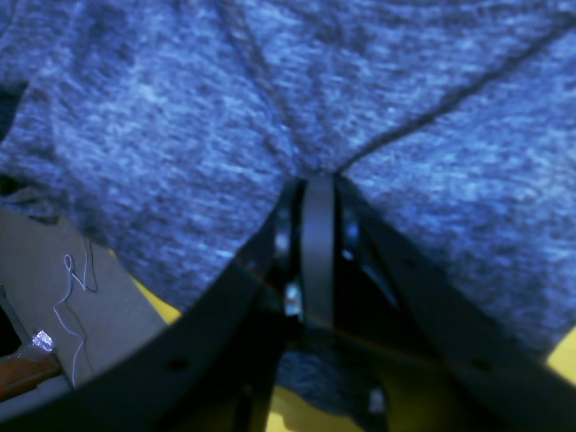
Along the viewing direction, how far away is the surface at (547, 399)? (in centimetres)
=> Roughly 4.7 centimeters
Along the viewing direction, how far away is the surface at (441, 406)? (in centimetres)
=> Roughly 5.8 centimeters
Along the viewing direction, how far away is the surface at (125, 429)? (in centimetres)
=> Roughly 5.0 centimeters
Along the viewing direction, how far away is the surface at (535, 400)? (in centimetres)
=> Roughly 4.7 centimeters
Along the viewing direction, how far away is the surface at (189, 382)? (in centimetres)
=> Roughly 5.7 centimeters
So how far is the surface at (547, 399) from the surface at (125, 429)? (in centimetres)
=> Roughly 5.4 centimeters
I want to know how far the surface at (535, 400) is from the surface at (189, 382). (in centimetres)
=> Roughly 4.8 centimeters
